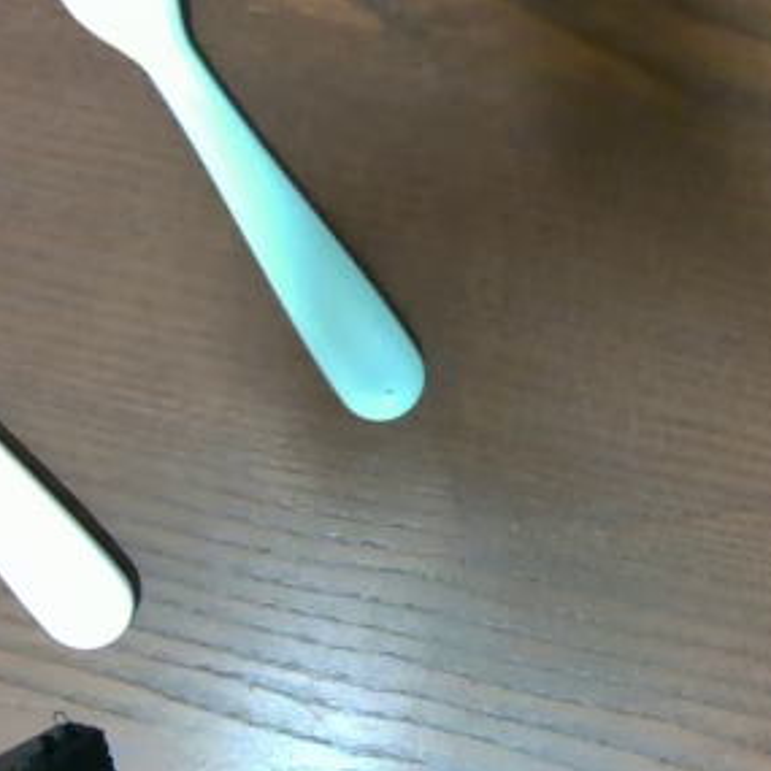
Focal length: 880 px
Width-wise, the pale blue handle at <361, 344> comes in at 0.018 m.
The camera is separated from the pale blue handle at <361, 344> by 0.216 m.
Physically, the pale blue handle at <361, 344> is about 0.102 m in length.
